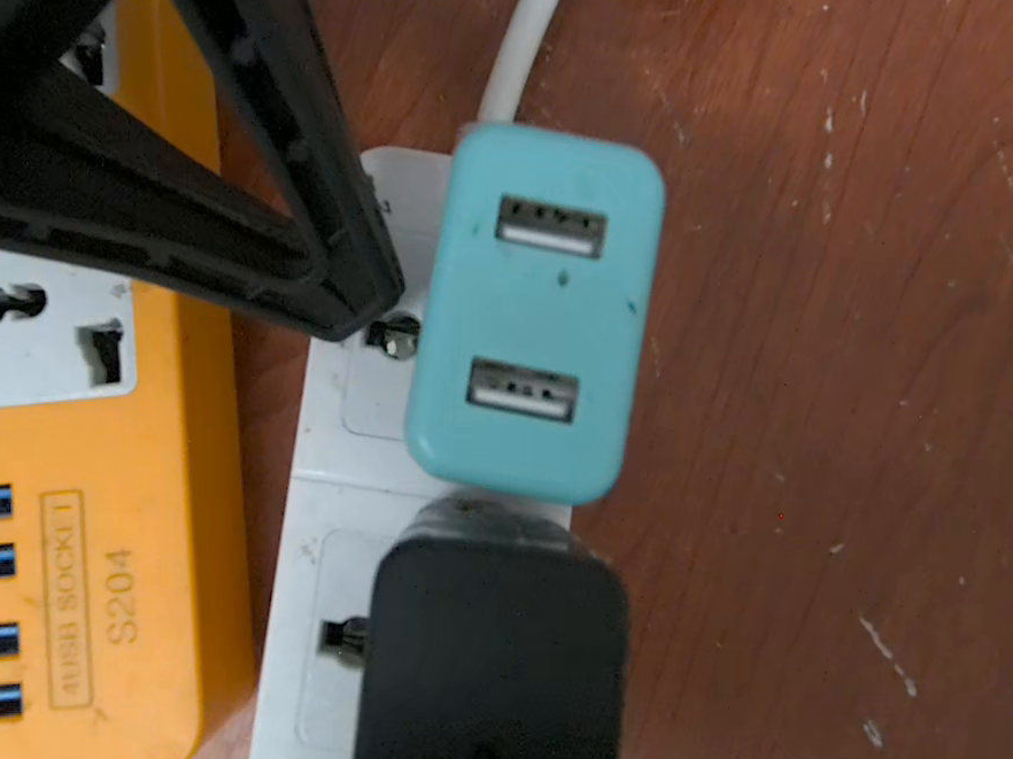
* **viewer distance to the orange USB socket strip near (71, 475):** 0.131 meters.
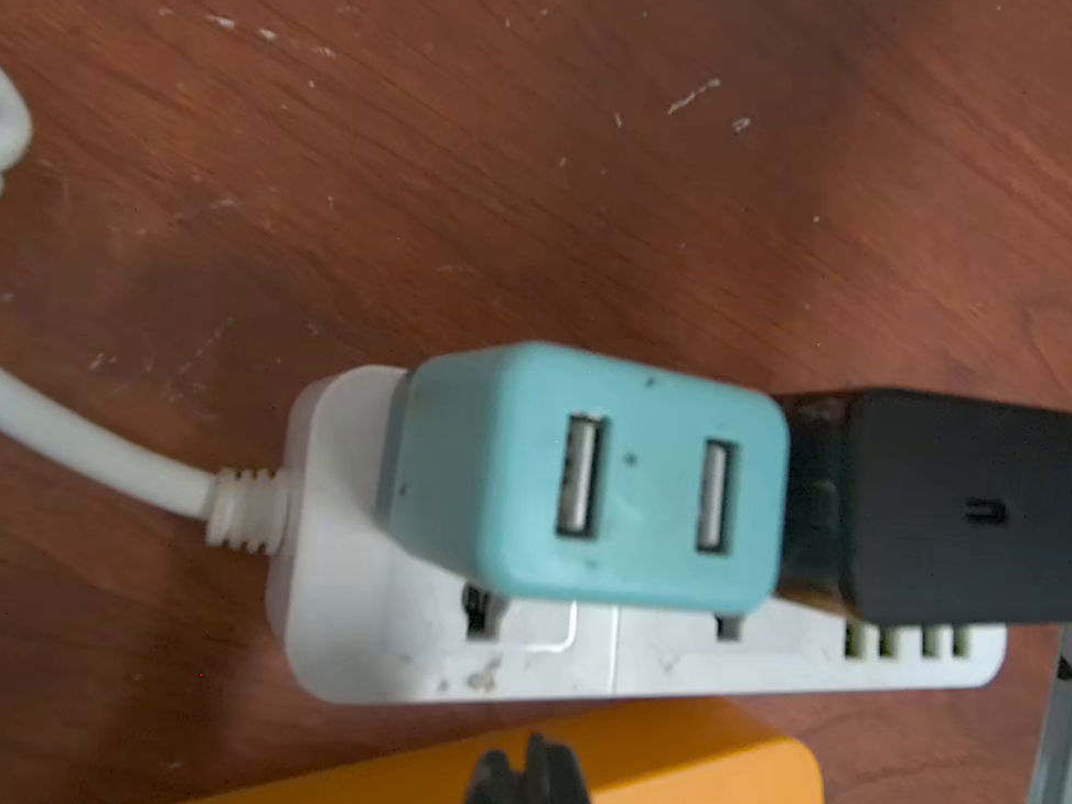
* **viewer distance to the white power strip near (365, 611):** 0.111 meters.
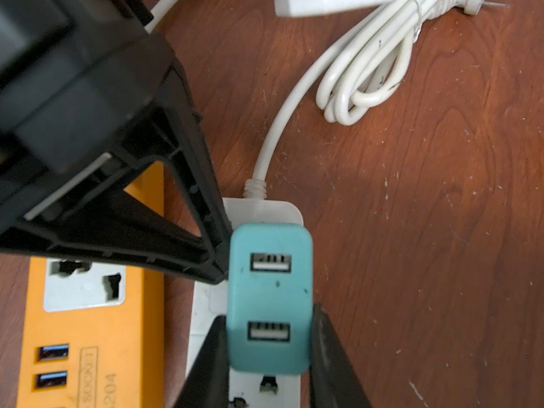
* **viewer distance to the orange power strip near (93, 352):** 0.119 meters.
